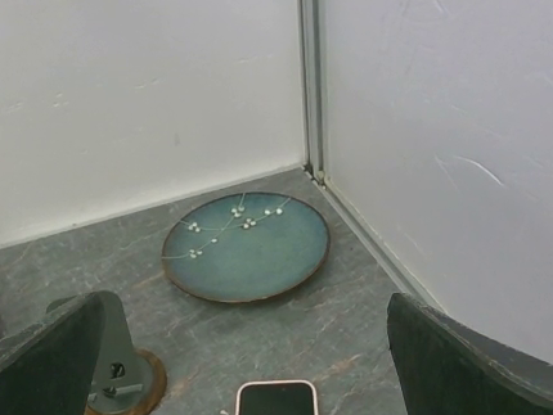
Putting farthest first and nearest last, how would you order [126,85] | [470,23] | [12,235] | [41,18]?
[12,235]
[126,85]
[41,18]
[470,23]

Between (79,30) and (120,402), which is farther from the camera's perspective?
(79,30)

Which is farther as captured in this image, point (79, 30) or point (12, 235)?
point (12, 235)

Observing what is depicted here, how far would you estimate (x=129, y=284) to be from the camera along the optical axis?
0.62 meters

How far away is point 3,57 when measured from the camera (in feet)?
2.02

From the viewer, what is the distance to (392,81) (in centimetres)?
57.1

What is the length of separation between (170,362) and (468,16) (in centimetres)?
43.1

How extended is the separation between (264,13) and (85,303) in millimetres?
646

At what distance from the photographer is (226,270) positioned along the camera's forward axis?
61.6cm

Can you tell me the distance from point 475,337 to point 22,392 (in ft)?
0.30

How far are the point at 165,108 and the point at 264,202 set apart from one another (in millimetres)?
198

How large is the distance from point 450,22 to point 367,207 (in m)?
0.30

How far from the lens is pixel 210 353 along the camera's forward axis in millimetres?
524

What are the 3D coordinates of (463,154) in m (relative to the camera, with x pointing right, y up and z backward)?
(0.175, 0.049, -0.485)

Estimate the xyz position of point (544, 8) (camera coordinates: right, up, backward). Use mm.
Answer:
(185, 138, -363)

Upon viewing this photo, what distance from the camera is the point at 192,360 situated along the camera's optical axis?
0.52 m

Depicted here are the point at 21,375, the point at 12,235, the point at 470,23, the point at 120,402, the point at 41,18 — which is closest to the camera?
the point at 21,375

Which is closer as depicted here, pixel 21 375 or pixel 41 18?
pixel 21 375

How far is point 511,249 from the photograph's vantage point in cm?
44.9

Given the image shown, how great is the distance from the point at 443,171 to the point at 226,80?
35.5 cm

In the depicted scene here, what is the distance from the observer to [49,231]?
2.410 ft

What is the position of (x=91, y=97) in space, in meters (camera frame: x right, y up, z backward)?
(-0.252, 0.150, -0.680)

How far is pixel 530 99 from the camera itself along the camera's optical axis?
39.3 cm
